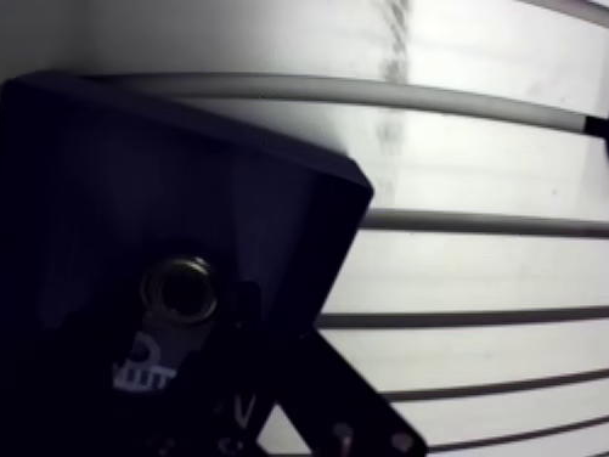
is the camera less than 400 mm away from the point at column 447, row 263 yes
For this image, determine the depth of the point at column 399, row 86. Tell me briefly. Close to 171 mm.
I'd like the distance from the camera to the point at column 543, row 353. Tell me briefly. 231 mm from the camera.
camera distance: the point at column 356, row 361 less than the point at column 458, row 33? no
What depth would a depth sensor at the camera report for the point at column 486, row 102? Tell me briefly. Estimated at 176 mm.
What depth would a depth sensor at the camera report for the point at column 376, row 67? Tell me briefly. Around 160 mm.
